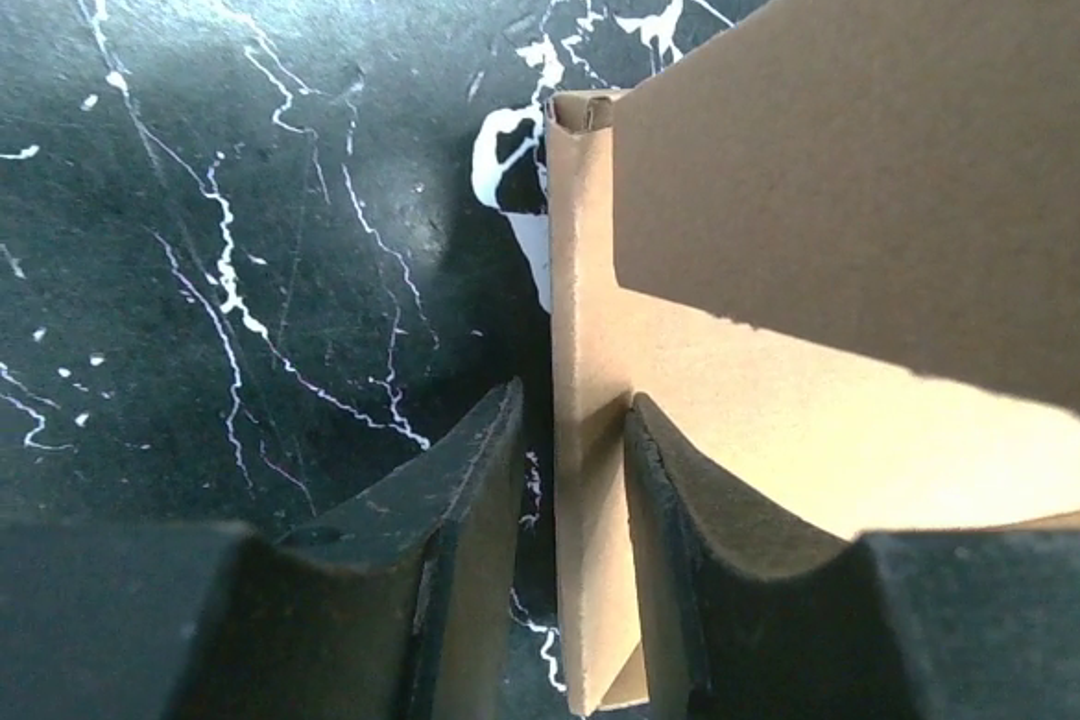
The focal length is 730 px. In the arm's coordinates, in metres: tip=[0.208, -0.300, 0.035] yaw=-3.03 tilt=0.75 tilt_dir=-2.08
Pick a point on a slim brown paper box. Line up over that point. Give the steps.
Slim brown paper box: pixel (735, 200)
Where the gripper would land: (568, 406)
Error right in the image ≈ -0.008 m (measured in the arm's xy plane; from this camera angle, the point appears right of the landing spot)
Error up in the image ≈ 0.049 m
Image right, in the arm's axes = (cos(yaw), sin(yaw)) = (cos(-3.03), sin(-3.03)) = (-0.994, -0.111)
Image up, in the arm's axes = (-sin(yaw), cos(yaw)) = (0.111, -0.994)
Move = error right · image right + error up · image up = -0.008 · (-0.994, -0.111) + 0.049 · (0.111, -0.994) = (0.013, -0.048) m
Target = tip + move = (0.208, -0.300) + (0.013, -0.048) = (0.221, -0.348) m
Distance to move = √(0.013² + (-0.048)²) = 0.050 m
Lined up before moving (within 0.02 m)? 0.050 ≥ 0.02, so no
